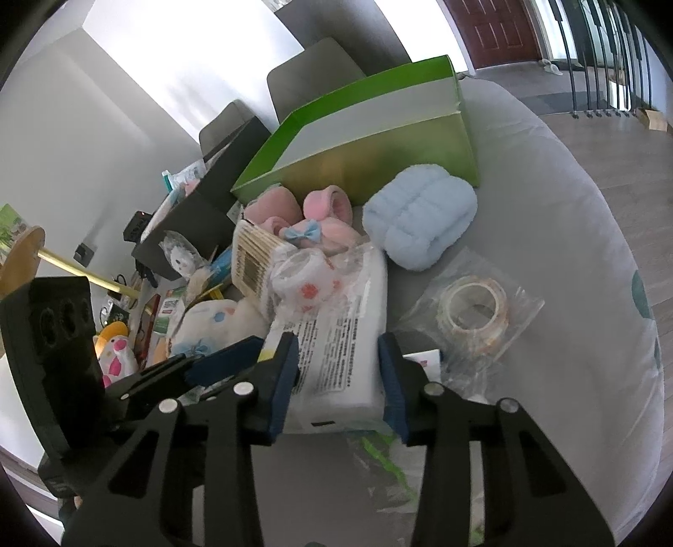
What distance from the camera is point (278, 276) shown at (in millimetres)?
165

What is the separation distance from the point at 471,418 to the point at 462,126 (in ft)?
0.567

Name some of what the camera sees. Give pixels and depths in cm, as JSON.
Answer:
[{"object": "white printed packet", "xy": [341, 349], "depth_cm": 12.5}]

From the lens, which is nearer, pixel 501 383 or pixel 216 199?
pixel 501 383

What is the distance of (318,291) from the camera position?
0.154 m

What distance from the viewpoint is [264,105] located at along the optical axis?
1033 mm

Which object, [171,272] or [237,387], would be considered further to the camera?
[171,272]

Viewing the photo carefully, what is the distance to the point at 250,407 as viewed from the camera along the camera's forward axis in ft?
0.230

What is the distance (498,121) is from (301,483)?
1.254 ft

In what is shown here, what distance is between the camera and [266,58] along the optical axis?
81.6cm

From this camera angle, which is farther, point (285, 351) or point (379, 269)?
point (379, 269)

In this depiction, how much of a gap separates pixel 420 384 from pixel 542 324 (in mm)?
91

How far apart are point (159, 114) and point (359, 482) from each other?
173.3 centimetres

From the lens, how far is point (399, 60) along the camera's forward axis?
72.6 centimetres

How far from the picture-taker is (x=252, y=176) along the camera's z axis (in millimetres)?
315

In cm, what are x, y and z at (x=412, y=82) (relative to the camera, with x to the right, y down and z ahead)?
(10.0, -25.9, 26.8)

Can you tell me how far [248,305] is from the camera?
227mm

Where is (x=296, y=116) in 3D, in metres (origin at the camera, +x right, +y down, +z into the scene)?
(-0.070, -0.263, 0.370)
